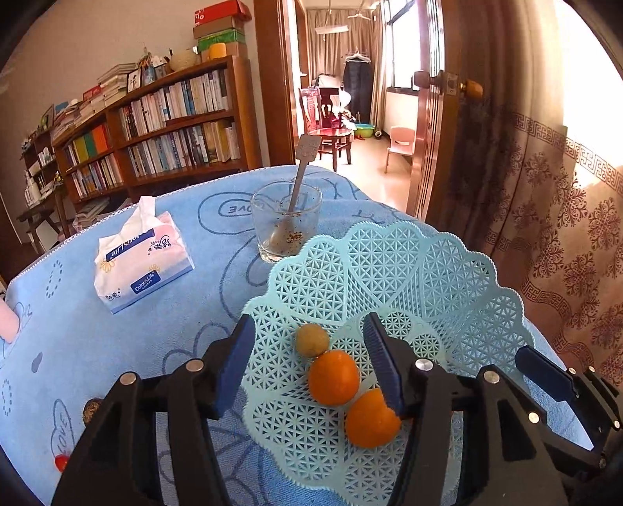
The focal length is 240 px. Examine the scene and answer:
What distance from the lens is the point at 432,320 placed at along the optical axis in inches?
7.51

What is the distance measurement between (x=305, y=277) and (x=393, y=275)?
81mm

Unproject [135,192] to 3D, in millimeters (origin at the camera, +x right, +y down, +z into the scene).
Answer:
(-1098, -383, 1179)

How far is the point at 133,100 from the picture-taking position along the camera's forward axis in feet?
2.741

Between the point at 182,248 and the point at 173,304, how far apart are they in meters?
0.064

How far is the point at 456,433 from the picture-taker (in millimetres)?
109

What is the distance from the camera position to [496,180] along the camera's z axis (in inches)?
25.67

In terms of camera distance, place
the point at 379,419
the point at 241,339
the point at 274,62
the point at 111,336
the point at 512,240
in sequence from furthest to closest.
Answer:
1. the point at 274,62
2. the point at 512,240
3. the point at 111,336
4. the point at 379,419
5. the point at 241,339

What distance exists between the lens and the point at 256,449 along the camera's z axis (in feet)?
0.417

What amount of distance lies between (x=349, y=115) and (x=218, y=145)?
255.8 cm

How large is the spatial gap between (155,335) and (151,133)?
125.0cm

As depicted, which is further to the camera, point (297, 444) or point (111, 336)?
point (111, 336)

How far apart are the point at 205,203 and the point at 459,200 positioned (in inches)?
35.96

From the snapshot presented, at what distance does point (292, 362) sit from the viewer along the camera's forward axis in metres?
0.170

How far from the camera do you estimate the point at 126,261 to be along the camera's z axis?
0.211m

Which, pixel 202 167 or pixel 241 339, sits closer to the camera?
pixel 241 339

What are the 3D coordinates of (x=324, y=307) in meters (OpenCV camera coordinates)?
(0.011, 0.047, 0.204)

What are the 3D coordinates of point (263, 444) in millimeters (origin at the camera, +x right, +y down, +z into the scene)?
(-26, 106, 100)

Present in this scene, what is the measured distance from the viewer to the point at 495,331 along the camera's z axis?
144 mm

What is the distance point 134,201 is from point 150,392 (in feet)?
5.281

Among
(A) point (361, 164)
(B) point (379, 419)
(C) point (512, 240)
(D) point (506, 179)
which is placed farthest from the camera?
(A) point (361, 164)

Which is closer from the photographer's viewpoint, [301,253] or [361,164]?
[301,253]

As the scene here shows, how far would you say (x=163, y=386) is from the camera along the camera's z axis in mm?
63
